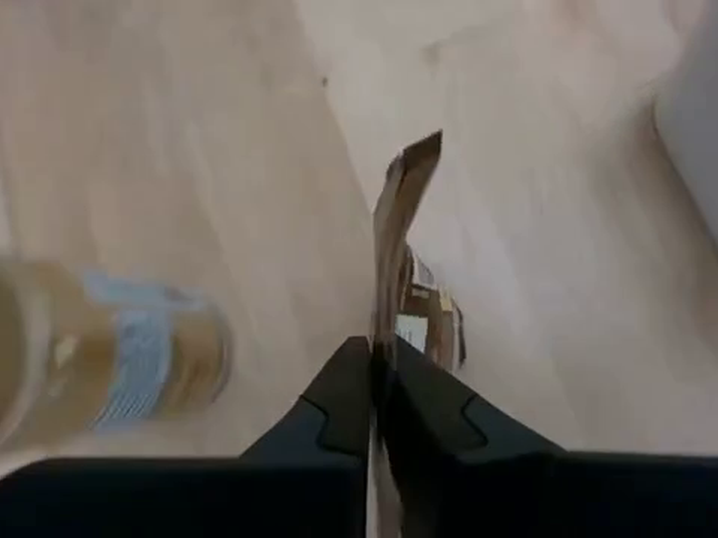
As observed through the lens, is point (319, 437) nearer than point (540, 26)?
Yes

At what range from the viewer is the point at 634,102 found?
20.1cm

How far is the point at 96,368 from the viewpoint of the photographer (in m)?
0.13

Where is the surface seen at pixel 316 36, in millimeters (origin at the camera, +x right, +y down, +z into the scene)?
(-21, -114, 236)

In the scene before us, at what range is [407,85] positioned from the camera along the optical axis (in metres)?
0.22

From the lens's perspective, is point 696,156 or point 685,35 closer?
point 696,156

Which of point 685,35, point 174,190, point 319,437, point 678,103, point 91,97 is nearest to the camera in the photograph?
point 319,437

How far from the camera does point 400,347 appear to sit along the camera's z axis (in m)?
0.10

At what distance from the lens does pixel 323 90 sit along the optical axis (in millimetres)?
230

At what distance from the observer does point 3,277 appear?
0.12 m

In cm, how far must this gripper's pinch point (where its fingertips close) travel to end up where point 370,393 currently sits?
3.2

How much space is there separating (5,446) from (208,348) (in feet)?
0.30

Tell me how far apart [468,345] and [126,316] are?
12.9cm

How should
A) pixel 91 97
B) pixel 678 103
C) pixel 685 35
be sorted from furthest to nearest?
pixel 91 97 > pixel 685 35 > pixel 678 103

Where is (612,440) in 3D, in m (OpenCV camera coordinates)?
(0.093, 0.063, 0.184)

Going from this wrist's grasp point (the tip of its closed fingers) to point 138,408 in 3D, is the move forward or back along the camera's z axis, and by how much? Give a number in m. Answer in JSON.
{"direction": "forward", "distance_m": 0.046}

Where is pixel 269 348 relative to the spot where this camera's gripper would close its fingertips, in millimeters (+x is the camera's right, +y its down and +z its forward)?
(-43, 17, 106)

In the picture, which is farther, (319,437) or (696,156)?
(696,156)

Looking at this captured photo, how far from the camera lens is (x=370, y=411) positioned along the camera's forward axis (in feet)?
0.24

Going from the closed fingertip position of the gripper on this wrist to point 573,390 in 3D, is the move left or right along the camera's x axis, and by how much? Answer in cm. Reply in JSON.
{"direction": "right", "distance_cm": 7.8}

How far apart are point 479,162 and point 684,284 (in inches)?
3.52

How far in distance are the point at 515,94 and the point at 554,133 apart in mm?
24

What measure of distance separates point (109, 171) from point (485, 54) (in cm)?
19.5

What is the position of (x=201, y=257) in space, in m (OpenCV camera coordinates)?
(-0.077, -0.005, 0.230)

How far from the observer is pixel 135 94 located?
253 millimetres

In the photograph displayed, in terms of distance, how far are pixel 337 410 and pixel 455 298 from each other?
14.1 cm

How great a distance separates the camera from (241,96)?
23.9 cm
